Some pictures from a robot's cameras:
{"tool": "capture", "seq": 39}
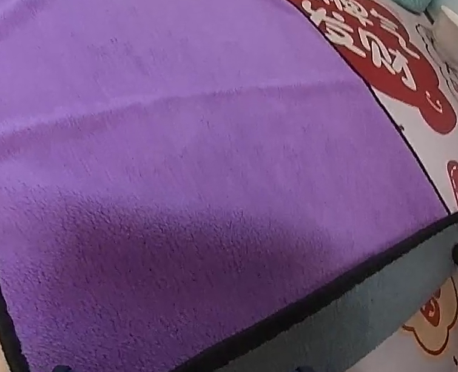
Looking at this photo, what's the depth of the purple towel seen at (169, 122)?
19.0 cm
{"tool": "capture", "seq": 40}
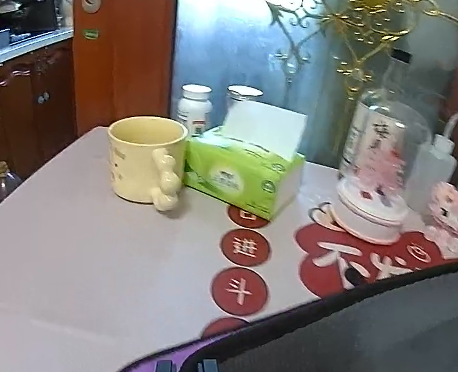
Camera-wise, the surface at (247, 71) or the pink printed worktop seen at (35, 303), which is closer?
the pink printed worktop seen at (35, 303)
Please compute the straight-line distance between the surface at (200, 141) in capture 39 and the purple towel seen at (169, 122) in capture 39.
1.9 cm
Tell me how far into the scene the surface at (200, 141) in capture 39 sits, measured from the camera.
19.0 cm
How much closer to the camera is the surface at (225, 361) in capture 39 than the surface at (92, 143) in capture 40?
46.6 cm
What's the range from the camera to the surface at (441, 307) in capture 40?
17.7 cm
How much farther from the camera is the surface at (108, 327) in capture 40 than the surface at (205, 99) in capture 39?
7.1 cm
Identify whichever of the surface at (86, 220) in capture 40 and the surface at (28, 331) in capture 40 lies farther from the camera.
the surface at (86, 220) in capture 40
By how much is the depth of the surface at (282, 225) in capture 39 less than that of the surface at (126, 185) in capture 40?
24.7 cm
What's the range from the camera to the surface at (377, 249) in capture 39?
19.9 cm
